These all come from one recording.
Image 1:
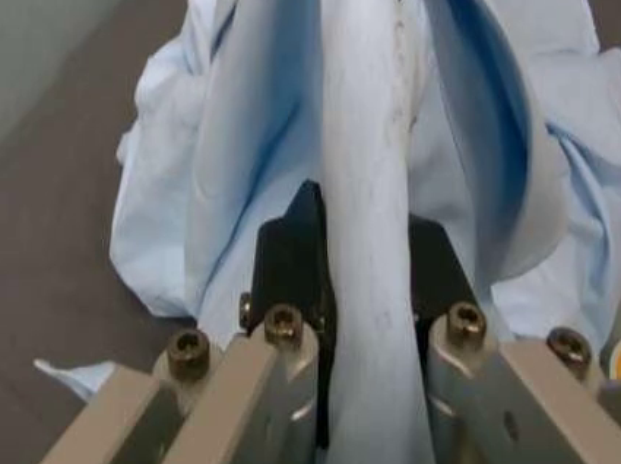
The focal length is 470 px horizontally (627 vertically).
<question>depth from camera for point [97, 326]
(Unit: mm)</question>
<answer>About 402mm.</answer>
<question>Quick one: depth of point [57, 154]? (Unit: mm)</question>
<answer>About 508mm.</answer>
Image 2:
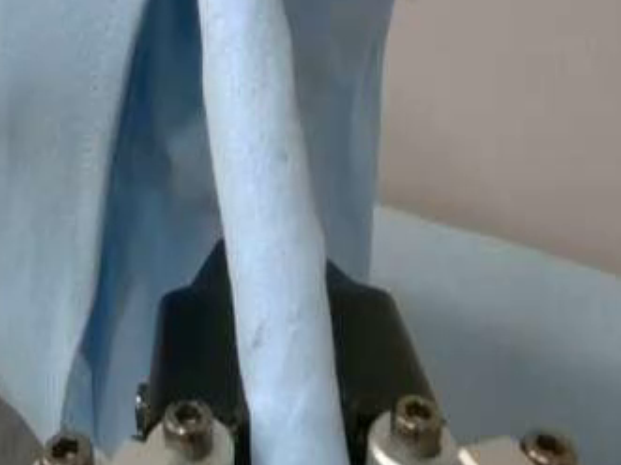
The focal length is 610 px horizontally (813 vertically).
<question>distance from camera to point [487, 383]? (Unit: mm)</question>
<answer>About 759mm.</answer>
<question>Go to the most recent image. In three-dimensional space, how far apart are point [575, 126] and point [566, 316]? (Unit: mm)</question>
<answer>About 153mm.</answer>
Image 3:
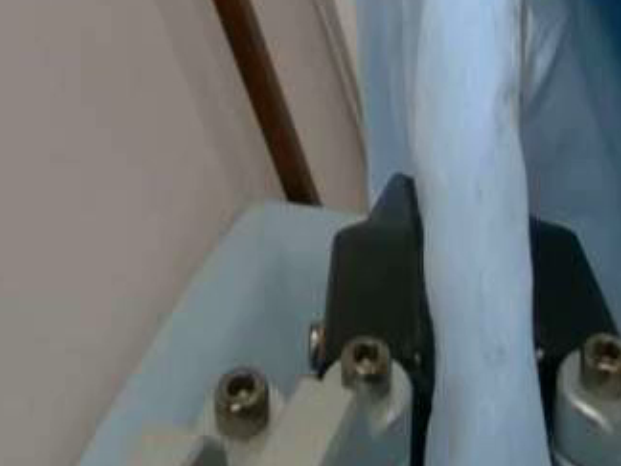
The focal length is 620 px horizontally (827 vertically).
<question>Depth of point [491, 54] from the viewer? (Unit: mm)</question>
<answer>About 116mm.</answer>
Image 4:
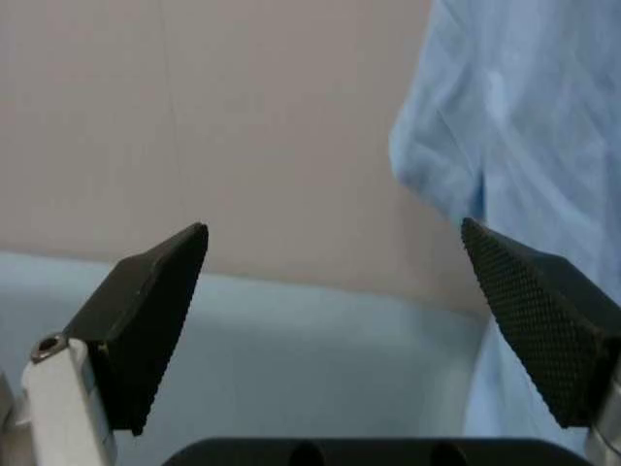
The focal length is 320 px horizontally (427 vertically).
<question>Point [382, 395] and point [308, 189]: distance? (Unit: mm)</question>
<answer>About 323mm.</answer>
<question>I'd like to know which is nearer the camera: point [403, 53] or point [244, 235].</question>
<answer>Point [403, 53].</answer>
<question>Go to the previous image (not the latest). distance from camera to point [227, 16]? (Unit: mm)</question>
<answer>About 947mm.</answer>
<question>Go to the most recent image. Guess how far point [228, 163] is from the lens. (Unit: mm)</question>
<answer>About 623mm.</answer>
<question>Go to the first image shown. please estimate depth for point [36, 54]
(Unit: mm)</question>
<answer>About 559mm.</answer>
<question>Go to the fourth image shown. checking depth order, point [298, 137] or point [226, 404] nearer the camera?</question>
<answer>Point [298, 137].</answer>
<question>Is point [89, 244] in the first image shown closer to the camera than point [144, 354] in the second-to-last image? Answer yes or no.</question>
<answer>Yes.</answer>
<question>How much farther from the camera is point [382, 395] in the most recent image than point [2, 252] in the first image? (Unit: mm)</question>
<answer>142mm.</answer>
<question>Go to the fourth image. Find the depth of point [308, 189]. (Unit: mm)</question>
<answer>About 607mm.</answer>
